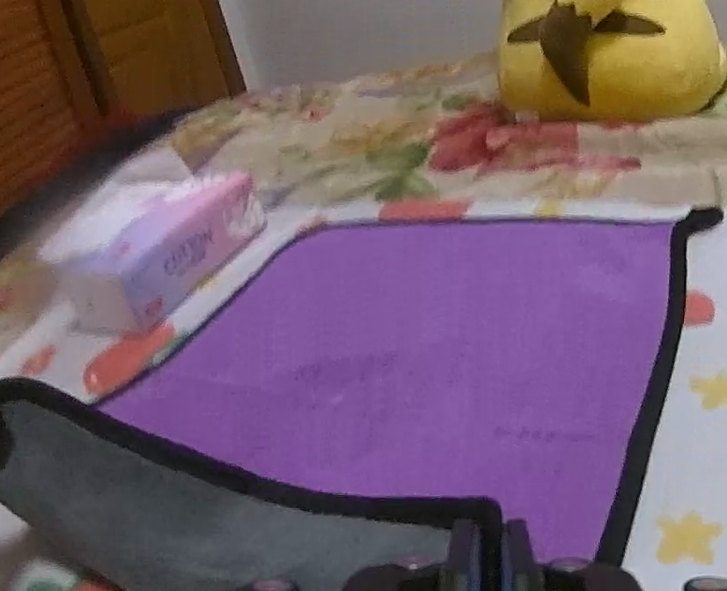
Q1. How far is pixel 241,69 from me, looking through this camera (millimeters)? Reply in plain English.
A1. The distance between the lens and pixel 241,69 is 2047 millimeters.

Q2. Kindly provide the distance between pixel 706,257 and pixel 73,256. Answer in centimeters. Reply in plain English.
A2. The actual distance between pixel 706,257 and pixel 73,256 is close to 43.4 centimeters.

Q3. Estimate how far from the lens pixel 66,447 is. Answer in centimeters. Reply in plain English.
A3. The camera is separated from pixel 66,447 by 23.3 centimeters.

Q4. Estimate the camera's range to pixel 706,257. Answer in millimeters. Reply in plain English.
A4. In this image, the depth of pixel 706,257 is roughly 338 millimeters.

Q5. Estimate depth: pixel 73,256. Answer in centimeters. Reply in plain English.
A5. The z-distance from the camera to pixel 73,256 is 46.2 centimeters.

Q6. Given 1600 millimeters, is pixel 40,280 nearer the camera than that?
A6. yep

